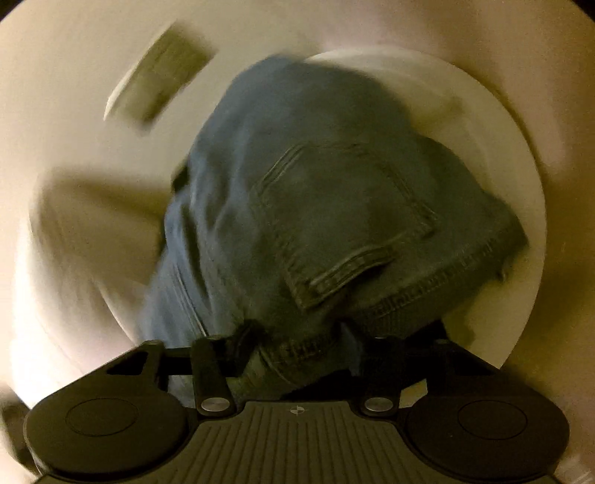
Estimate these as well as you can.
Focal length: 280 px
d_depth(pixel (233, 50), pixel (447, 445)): 322 millimetres
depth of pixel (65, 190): 390 millimetres
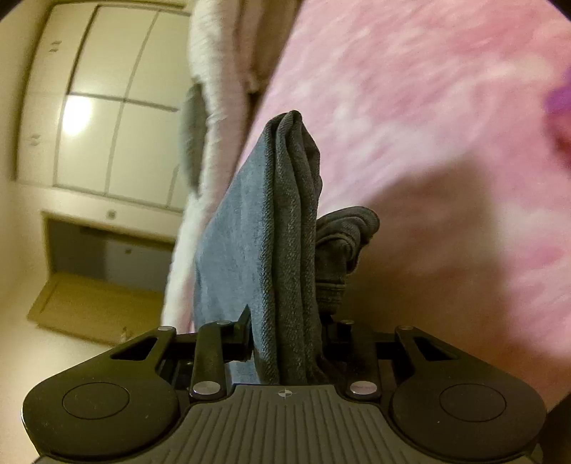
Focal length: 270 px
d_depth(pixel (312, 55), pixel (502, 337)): 304 millimetres
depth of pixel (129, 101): 1626 millimetres
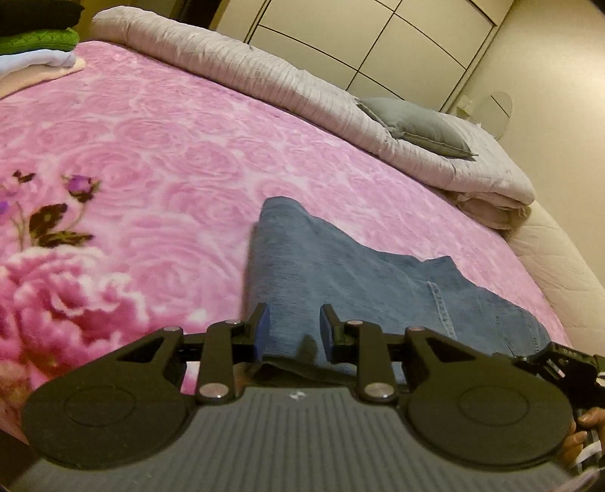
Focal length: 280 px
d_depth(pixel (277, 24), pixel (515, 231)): 485 millimetres
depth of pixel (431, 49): 1701 millimetres
